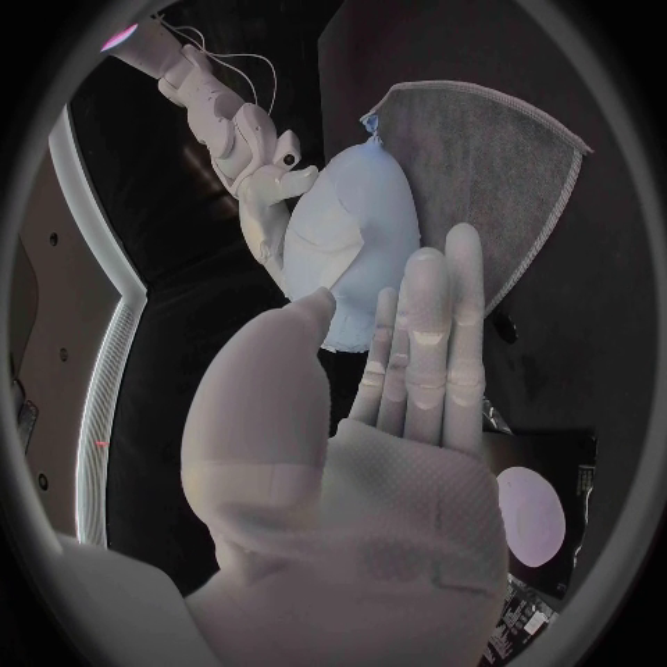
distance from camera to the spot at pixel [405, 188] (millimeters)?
152
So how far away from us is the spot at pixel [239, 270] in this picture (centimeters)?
105.6
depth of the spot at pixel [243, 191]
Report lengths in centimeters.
23.0
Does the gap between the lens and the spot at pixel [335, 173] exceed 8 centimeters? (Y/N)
Y
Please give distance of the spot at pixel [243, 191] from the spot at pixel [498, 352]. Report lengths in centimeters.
34.7
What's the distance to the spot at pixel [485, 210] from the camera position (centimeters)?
10.7
